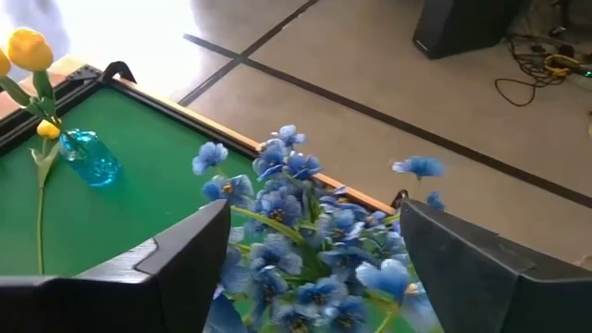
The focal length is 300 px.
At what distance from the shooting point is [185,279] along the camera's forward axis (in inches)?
2.69

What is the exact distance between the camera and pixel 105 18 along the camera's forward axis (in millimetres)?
2454

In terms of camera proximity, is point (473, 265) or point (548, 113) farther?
point (548, 113)

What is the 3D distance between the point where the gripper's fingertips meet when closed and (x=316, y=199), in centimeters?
12.5

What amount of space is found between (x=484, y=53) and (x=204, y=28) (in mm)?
2197

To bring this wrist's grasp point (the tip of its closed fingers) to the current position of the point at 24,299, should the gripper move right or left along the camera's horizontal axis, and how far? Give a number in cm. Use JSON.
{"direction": "left", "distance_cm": 4.0}

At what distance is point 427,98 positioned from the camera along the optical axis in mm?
1980

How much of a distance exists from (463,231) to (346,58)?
90.81 inches

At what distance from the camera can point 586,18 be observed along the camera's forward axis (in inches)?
92.42

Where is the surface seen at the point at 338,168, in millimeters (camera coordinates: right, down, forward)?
(239, 30, 1635)

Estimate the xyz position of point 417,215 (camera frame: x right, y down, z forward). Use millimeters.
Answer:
(39, 17, 95)

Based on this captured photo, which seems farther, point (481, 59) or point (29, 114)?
point (481, 59)

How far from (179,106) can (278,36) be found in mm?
1936

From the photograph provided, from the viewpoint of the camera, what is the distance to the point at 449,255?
80 millimetres

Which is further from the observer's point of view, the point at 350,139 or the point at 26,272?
the point at 350,139

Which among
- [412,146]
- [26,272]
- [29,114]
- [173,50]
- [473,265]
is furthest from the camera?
[173,50]

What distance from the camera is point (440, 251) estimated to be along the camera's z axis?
84mm

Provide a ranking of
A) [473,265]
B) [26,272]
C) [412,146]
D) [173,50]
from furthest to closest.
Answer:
1. [173,50]
2. [412,146]
3. [26,272]
4. [473,265]

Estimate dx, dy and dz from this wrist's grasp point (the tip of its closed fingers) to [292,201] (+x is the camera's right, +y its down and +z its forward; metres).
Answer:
(-0.012, 0.010, 0.115)

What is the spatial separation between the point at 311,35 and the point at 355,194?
6.989ft

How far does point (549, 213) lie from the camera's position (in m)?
1.49

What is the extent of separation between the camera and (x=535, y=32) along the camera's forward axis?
2394 mm

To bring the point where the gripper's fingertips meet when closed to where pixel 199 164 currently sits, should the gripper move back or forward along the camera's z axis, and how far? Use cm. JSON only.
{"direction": "forward", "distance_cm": 15.8}

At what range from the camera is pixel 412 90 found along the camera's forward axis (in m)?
2.03

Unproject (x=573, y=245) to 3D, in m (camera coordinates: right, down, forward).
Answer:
(1.303, 0.386, 1.384)

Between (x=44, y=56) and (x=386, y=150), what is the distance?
5.320 ft

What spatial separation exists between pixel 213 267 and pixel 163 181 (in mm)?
516
